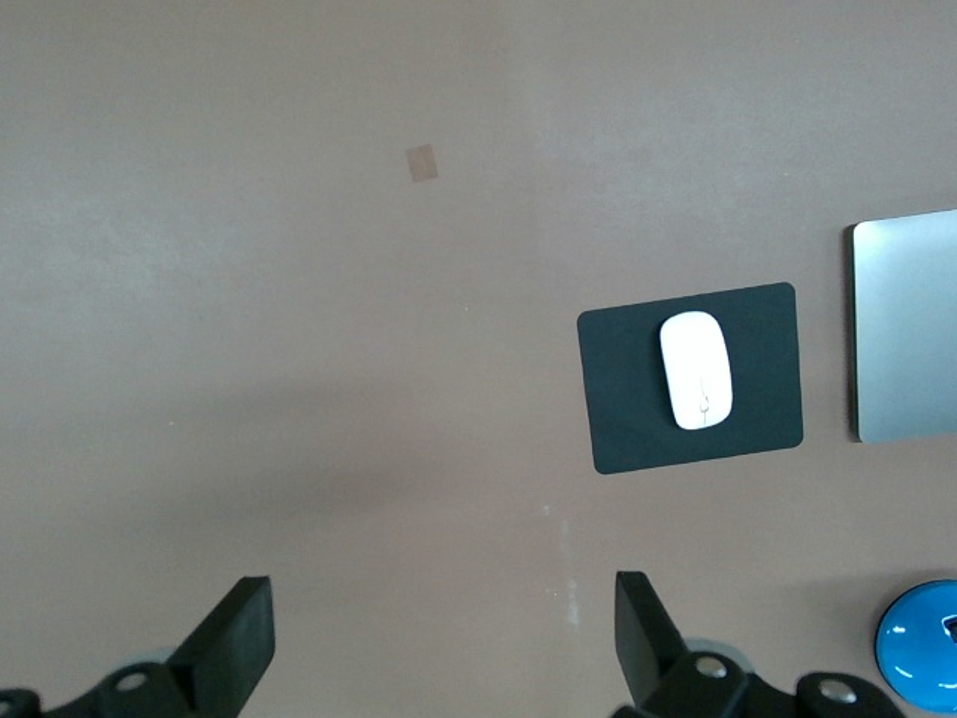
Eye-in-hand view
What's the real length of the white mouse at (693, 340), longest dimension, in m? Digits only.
0.109

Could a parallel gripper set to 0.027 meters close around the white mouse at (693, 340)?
Nope.

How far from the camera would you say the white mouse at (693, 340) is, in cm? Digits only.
53.1

